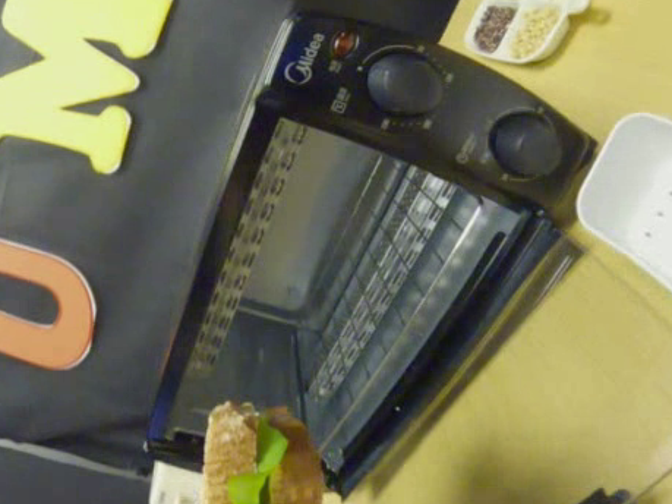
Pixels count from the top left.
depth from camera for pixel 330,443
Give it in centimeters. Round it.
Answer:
roughly 34 cm
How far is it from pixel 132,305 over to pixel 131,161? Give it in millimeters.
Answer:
roughly 294 mm
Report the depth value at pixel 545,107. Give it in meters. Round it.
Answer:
roughly 0.22 m
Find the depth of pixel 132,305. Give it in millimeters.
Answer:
roughly 772 mm
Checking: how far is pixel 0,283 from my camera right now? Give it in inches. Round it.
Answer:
roughly 28 in
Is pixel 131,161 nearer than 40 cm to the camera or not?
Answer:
no
